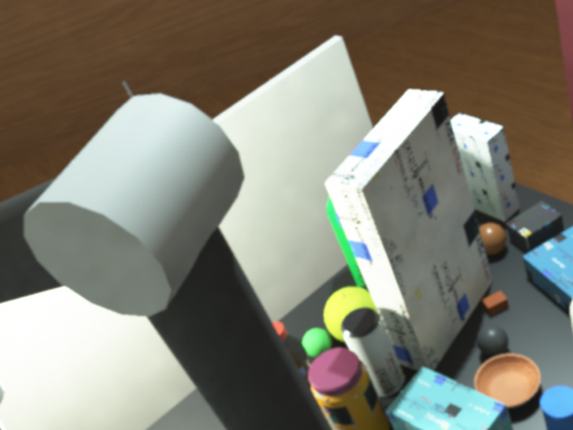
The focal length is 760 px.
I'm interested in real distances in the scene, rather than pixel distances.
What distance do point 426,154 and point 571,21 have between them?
62.2 cm

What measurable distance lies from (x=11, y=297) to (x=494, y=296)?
0.707 meters

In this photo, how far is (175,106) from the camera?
476mm

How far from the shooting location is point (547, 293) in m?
1.068

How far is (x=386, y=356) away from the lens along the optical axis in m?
0.988

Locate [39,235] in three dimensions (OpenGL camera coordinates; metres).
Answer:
(-0.141, -0.012, -0.452)

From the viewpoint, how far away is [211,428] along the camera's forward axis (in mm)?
1107

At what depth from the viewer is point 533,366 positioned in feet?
3.138

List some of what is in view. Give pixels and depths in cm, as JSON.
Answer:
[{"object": "box", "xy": [452, 424], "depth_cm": 87.8}]

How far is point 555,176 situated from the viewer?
2.459 meters

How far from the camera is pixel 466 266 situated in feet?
3.473

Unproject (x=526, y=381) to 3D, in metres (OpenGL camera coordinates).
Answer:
(0.312, -0.215, -0.962)

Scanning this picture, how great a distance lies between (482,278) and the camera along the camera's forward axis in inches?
43.32
